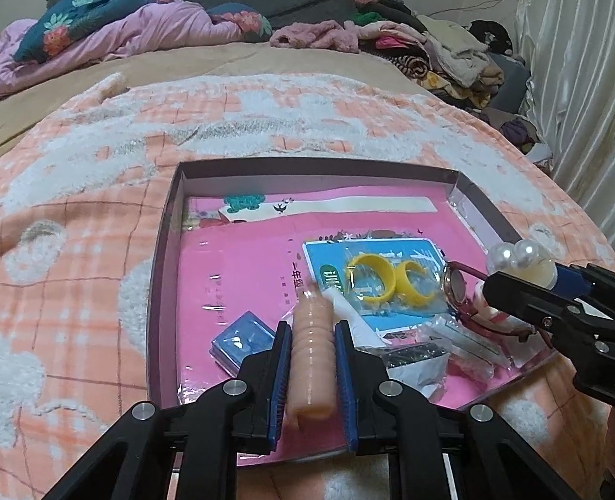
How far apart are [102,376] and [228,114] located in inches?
15.63

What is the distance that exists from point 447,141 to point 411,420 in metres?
0.547

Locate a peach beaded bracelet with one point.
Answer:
(310, 349)

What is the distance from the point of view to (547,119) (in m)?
1.229

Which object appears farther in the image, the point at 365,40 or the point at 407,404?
the point at 365,40

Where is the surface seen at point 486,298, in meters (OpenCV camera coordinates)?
(0.090, 0.024, 0.129)

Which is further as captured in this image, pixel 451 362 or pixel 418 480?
pixel 451 362

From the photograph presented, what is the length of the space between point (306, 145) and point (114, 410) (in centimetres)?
34.0

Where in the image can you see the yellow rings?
[390, 283]

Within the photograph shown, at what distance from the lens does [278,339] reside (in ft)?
0.346

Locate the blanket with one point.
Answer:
[46, 315]

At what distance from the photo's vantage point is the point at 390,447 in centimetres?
6.0

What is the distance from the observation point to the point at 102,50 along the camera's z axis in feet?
2.717

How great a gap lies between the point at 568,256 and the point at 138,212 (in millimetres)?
517

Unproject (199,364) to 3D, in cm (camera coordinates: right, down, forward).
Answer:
(-6.2, 6.4, 15.3)

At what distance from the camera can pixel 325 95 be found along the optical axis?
21.99 inches

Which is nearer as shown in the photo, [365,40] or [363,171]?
[363,171]

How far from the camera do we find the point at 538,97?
124.3 cm

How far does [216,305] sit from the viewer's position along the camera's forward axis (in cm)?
18.2

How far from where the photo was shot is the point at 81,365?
134 mm
